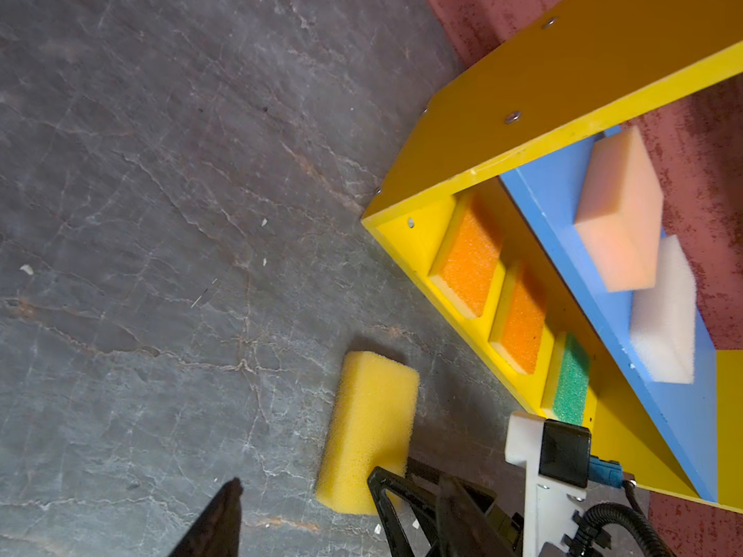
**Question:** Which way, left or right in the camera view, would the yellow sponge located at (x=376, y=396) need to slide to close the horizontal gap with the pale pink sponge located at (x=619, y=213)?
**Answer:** right

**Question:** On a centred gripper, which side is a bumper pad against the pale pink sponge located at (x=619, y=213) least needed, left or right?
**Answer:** left

